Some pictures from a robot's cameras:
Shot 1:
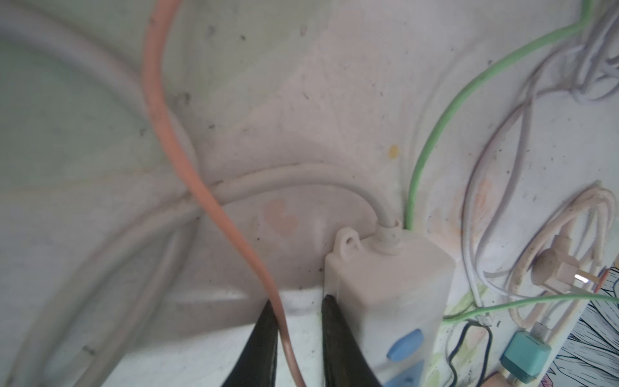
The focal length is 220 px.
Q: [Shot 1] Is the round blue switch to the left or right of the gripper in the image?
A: right
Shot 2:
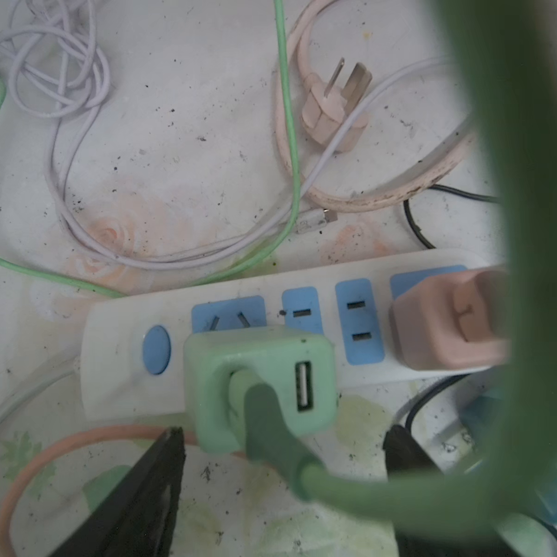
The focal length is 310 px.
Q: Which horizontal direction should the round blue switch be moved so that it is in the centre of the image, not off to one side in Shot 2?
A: right
